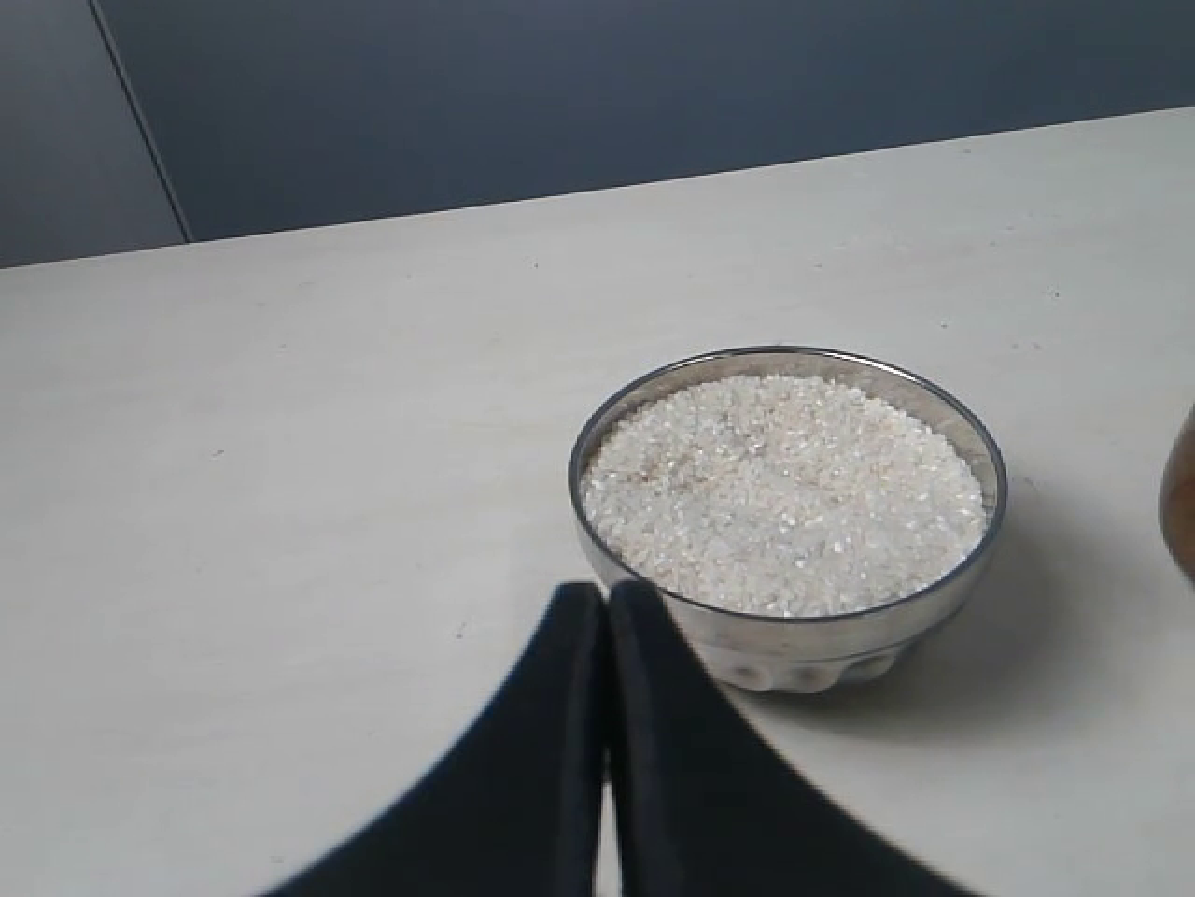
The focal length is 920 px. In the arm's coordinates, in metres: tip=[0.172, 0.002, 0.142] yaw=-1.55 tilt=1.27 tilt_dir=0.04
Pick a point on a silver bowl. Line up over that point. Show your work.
Silver bowl: at (753, 653)
Where the gripper would land: below the picture
Error right in the picture: about 0.035 m
Error up in the picture: about 0.087 m
Picture right, in the arm's axes = (cos(yaw), sin(yaw)) = (cos(-1.55), sin(-1.55)) = (0.021, -1.000)
Picture up, in the arm's axes = (-sin(yaw), cos(yaw)) = (1.000, 0.021)
Move = error right * picture right + error up * picture up = 0.035 * (0.021, -1.000) + 0.087 * (1.000, 0.021) = (0.088, -0.033) m
New position = tip + move = (0.172, 0.002) + (0.088, -0.033) = (0.260, -0.031) m
Distance to move = sqrt(0.088^2 + (-0.033)^2) = 0.094 m
Lined up already (within 0.02 m)? 0.094 >= 0.02, so no
